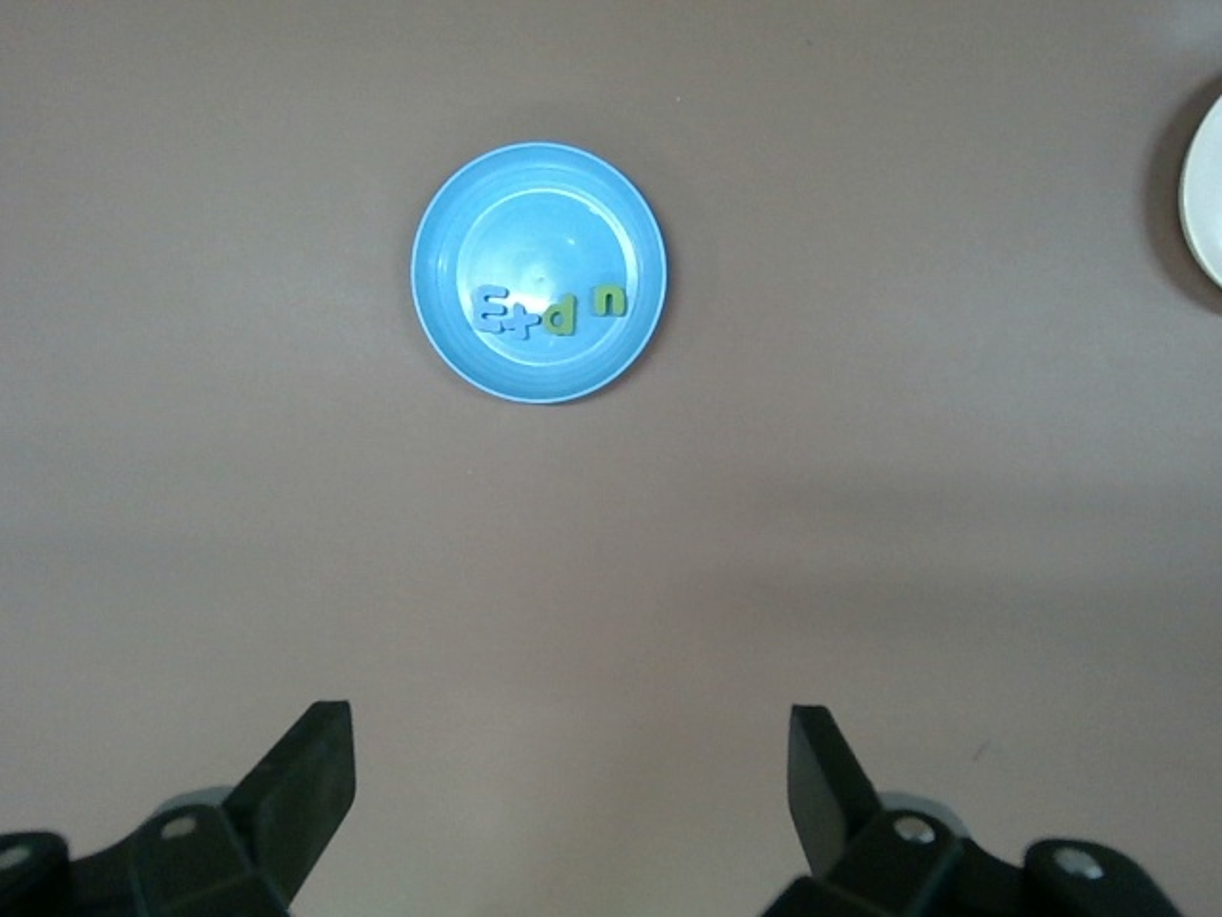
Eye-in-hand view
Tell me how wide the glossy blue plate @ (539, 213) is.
I'd say 200 mm.

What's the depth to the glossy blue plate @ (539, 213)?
589 mm from the camera.

